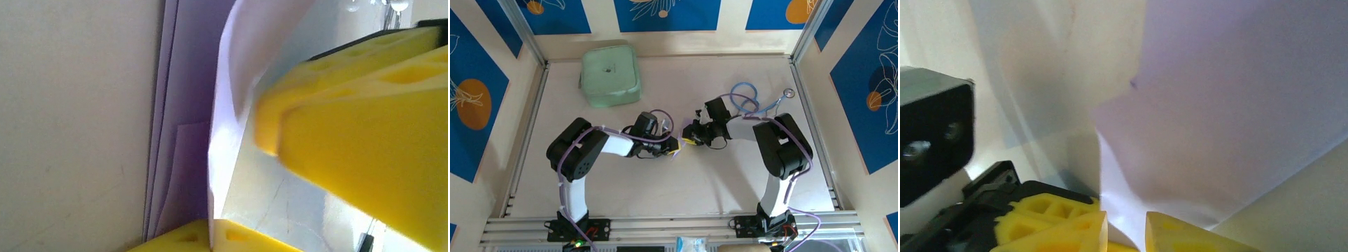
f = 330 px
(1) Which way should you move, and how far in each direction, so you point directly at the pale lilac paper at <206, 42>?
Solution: Left 0.2 centimeters and up 5.2 centimeters
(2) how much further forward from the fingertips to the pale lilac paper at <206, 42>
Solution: 1.9 centimeters
